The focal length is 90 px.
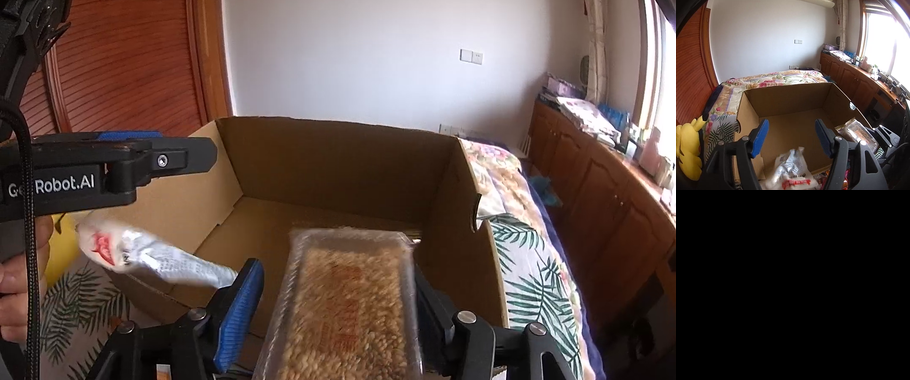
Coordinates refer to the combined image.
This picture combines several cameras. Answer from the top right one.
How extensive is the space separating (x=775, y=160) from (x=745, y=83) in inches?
38.66

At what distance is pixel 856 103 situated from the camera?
3.843 feet

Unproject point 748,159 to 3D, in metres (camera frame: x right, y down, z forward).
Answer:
(-0.032, 0.046, 0.049)

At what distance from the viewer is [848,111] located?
0.237m

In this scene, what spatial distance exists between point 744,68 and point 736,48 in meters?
0.484

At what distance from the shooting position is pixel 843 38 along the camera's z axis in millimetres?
1339

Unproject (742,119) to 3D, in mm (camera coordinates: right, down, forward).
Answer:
(-115, 51, 180)

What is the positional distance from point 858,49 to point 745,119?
2002 mm

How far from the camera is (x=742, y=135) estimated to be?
0.159 metres

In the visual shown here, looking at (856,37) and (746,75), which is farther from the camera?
(746,75)

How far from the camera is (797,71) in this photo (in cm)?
126.8

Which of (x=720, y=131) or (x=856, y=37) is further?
(x=856, y=37)

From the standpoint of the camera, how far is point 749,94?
0.247 meters

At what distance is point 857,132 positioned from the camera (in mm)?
125

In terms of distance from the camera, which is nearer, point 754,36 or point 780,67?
point 754,36

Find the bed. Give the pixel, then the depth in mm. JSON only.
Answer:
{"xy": [778, 77], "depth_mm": 1102}

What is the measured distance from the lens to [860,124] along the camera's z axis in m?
0.139

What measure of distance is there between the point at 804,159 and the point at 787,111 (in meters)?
0.182
